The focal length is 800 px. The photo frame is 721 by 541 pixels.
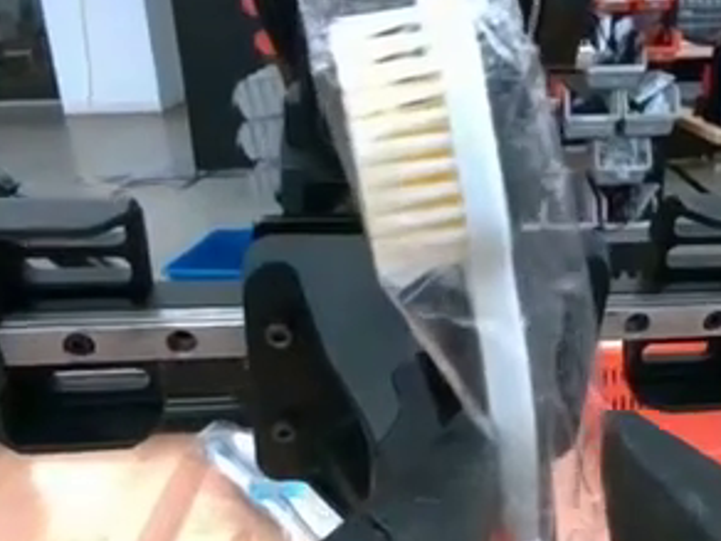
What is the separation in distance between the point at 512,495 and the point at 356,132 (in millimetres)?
49

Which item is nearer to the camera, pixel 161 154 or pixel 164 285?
pixel 164 285

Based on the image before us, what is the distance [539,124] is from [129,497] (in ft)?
1.72

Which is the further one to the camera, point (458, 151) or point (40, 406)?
point (40, 406)

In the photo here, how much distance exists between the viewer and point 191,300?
18.0 centimetres

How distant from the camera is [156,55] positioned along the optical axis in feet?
17.29

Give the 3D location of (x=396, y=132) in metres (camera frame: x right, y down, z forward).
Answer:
(0.005, -0.017, 0.101)

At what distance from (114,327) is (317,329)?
50 millimetres

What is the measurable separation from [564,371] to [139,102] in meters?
5.55

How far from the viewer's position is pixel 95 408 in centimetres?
19.2

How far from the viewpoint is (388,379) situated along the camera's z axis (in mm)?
140

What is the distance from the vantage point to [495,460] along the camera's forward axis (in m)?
0.09

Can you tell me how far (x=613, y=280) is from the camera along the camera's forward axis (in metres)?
0.18

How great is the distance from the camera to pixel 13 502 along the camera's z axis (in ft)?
1.88

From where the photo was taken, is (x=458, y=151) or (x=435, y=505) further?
(x=458, y=151)

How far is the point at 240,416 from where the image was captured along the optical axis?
63.4 cm

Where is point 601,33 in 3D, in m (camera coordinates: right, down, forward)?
(0.636, -0.624, 2.056)
